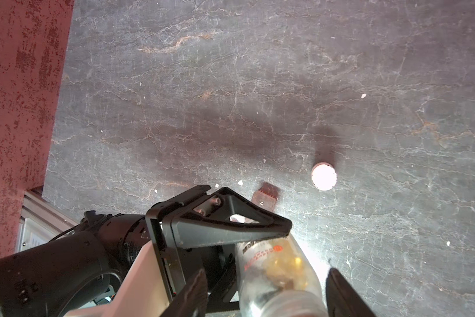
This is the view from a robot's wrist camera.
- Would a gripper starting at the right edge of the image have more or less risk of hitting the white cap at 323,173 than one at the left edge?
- more
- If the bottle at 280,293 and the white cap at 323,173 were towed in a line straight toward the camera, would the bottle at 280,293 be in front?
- yes
